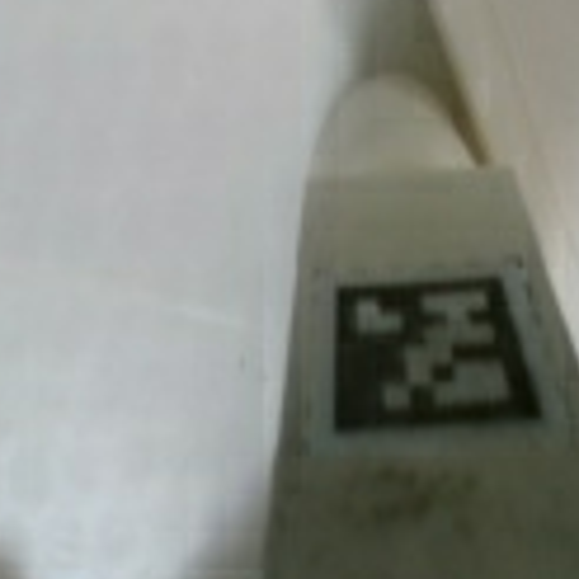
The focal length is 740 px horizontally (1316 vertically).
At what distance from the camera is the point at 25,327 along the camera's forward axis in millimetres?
150

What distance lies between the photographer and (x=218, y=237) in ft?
0.480

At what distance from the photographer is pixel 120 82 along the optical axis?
141 mm

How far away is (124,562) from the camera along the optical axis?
15.8 cm

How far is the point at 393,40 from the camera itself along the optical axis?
13.9 cm

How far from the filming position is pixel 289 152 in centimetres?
14.3

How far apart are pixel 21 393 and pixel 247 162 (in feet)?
0.166

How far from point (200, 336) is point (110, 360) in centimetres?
1.7

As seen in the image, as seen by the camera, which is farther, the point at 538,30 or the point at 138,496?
the point at 138,496

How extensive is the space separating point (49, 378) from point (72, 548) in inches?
0.82

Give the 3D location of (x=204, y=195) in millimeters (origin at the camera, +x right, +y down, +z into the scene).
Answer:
(-16, -10, 145)

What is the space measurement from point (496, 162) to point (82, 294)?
80 mm

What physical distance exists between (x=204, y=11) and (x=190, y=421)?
0.151 ft

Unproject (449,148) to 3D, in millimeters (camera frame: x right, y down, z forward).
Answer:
(27, -14, 125)

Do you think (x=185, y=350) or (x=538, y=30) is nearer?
(x=538, y=30)

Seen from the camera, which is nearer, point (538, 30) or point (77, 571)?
point (538, 30)

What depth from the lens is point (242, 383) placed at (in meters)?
0.151

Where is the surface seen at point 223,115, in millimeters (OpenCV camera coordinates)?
(-12, -18, 142)

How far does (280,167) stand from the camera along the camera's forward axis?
144mm

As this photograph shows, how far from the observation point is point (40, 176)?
14.4cm
